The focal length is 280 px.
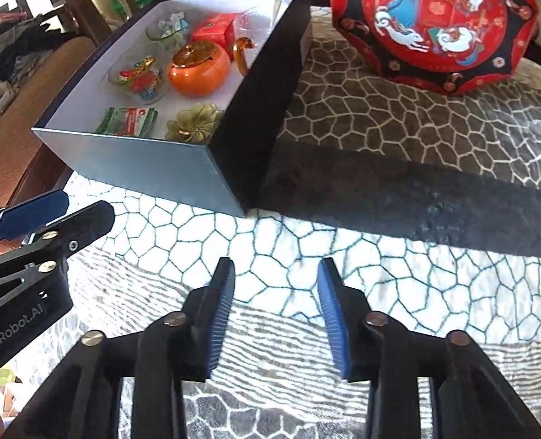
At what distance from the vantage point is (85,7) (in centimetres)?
54.8

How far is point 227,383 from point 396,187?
247 mm

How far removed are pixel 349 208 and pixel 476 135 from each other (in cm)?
20.5

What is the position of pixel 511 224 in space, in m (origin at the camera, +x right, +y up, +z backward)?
(0.262, -0.013, -0.226)

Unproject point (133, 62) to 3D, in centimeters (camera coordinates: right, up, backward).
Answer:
(-21.7, 24.1, -35.5)

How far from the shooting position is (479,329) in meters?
0.195

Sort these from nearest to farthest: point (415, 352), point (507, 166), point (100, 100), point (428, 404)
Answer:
point (415, 352)
point (428, 404)
point (507, 166)
point (100, 100)

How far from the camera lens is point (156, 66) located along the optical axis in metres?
0.334

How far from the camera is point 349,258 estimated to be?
0.247 m

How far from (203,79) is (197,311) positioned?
1.066 feet

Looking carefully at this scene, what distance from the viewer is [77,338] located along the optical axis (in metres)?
0.248

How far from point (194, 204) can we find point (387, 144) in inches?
8.74

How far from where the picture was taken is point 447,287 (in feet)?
0.717

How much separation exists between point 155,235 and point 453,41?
0.410 metres

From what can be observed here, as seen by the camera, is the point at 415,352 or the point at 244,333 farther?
the point at 244,333

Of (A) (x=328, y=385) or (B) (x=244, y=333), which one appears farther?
(B) (x=244, y=333)

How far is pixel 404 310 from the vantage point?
21.9cm

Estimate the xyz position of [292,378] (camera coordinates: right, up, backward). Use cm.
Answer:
(1.8, -13.5, -21.1)

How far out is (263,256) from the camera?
0.261 meters

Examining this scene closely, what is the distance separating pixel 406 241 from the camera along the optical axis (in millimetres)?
244

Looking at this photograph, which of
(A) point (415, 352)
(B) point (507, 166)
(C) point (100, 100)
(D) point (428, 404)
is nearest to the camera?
(A) point (415, 352)

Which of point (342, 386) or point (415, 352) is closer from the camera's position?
point (415, 352)

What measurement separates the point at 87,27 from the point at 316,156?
87.2cm
